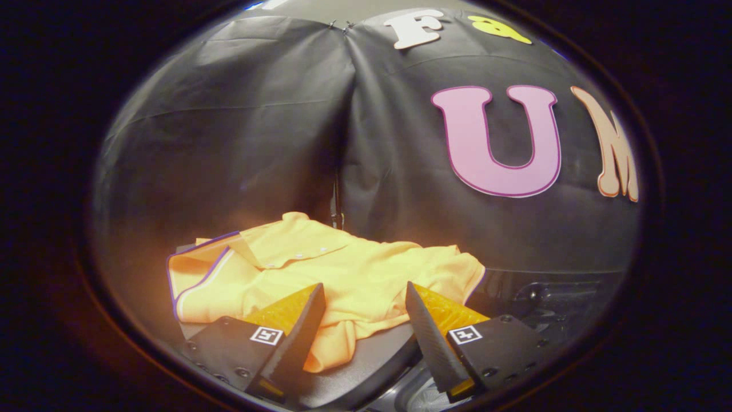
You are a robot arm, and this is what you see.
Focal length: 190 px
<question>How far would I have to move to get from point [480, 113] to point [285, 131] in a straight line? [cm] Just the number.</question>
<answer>46.7</answer>
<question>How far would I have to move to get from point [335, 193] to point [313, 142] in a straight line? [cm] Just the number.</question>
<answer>19.2</answer>
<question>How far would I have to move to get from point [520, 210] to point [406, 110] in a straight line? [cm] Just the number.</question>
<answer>39.5</answer>
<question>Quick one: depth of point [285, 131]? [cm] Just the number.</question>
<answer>40.3</answer>
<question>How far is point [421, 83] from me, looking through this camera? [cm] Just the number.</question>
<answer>35.9</answer>
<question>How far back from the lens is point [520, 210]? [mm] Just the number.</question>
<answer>308</answer>
